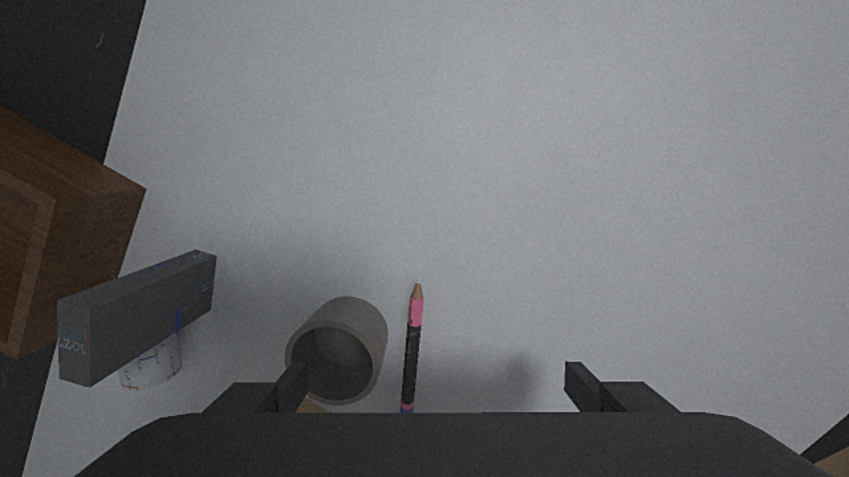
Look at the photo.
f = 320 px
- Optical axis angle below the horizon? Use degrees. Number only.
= 75
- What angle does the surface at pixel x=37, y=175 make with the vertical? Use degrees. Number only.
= 0
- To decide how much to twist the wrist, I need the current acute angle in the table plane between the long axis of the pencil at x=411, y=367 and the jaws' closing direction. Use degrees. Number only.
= 85
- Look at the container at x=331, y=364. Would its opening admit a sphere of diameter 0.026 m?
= yes
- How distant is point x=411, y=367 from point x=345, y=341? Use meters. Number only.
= 0.038
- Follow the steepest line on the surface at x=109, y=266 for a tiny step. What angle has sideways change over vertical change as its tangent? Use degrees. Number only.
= 0
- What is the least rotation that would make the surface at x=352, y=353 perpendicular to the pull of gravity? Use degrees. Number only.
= 0
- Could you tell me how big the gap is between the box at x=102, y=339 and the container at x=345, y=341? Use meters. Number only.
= 0.056
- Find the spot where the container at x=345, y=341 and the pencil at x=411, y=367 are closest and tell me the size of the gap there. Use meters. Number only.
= 0.010
